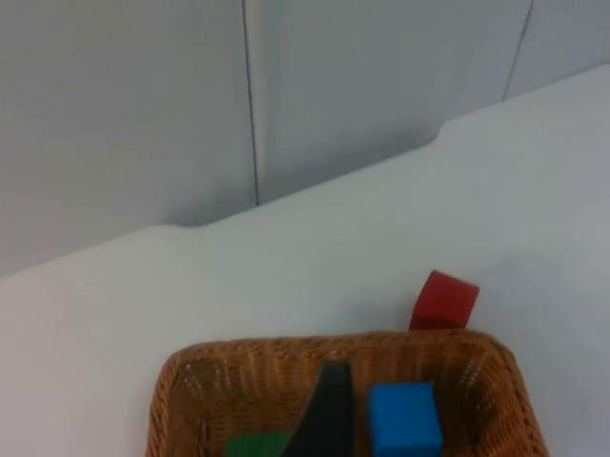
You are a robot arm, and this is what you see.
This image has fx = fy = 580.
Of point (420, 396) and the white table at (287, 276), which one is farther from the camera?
The white table at (287, 276).
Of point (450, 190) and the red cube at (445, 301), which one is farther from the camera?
Point (450, 190).
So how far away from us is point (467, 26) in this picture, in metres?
0.723m or so.
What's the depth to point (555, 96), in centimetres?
I'd say 87.9cm.
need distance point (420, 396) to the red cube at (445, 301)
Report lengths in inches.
Looks like 4.5in.
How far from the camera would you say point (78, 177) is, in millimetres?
581mm from the camera.
